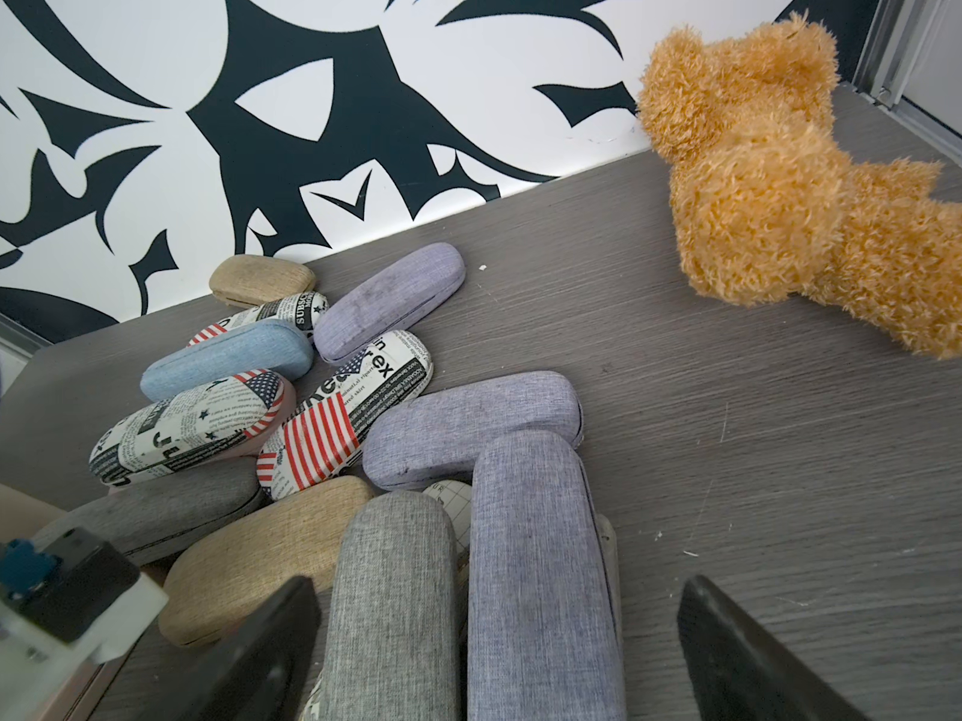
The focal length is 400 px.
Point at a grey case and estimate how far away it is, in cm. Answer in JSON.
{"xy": [391, 593], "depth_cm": 18.7}
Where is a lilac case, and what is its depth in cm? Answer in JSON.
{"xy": [535, 561], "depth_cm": 18.3}
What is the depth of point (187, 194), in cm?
49.3
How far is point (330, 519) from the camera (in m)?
0.262
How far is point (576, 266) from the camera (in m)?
0.380
